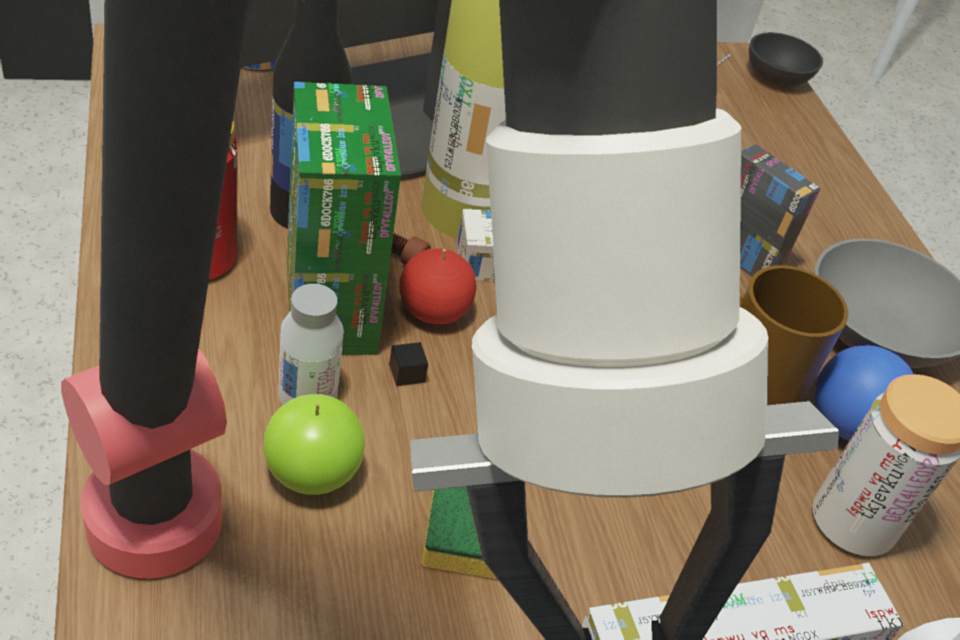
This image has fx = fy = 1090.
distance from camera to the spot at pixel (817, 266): 917 mm
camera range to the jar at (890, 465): 699 mm
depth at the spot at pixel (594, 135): 233 mm
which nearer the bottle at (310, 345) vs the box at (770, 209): The bottle
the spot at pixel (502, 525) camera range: 274 mm
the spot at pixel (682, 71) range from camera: 232 mm
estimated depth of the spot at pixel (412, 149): 1004 mm
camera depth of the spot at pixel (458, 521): 703 mm
